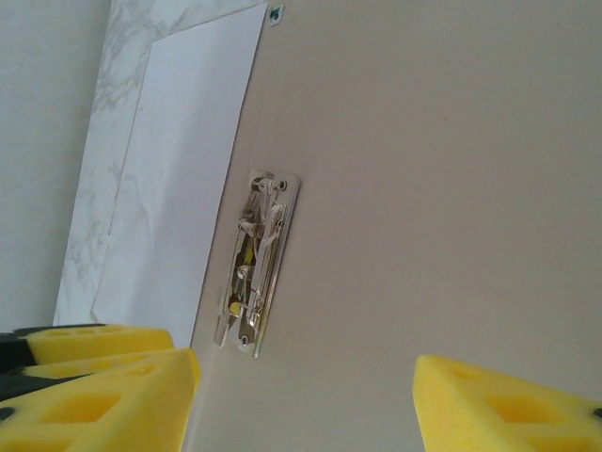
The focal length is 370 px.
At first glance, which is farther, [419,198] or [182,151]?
[182,151]

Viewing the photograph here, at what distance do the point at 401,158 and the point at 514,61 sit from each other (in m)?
0.049

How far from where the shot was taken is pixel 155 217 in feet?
1.059

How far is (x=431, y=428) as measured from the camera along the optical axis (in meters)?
0.083

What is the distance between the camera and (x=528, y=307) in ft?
0.362

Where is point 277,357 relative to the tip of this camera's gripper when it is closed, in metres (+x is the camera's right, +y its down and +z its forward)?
(-0.012, 0.029, 0.093)

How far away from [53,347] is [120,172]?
28.9 centimetres

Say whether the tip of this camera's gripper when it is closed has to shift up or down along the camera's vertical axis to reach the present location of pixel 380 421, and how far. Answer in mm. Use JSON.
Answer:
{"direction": "down", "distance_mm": 38}

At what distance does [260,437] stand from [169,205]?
0.624ft

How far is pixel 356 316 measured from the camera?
0.508 ft

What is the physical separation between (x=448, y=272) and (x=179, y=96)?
10.80 inches

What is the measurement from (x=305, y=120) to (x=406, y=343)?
0.391ft

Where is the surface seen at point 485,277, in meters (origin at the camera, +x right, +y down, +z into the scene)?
(0.060, 0.016, 0.120)

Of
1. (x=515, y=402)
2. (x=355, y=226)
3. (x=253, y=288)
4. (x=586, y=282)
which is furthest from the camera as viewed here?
(x=253, y=288)

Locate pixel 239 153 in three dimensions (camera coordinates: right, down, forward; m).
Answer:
(-0.039, -0.047, 0.234)

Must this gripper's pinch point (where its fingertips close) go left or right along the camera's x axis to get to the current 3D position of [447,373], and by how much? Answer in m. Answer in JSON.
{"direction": "right", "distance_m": 0.030}

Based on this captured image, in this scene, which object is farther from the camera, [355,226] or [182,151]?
[182,151]

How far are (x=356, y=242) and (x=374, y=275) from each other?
1.7 centimetres

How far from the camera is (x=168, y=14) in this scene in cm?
36.0

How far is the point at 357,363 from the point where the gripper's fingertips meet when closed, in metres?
0.066

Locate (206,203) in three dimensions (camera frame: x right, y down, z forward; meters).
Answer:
(-0.066, -0.018, 0.258)

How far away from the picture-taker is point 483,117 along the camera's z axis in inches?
4.97

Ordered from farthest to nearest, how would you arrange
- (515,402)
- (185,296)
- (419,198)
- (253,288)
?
(185,296) → (253,288) → (419,198) → (515,402)

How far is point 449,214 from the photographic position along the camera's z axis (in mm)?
131

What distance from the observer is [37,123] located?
1.785 ft

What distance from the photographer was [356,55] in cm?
17.2

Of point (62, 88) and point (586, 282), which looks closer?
point (586, 282)
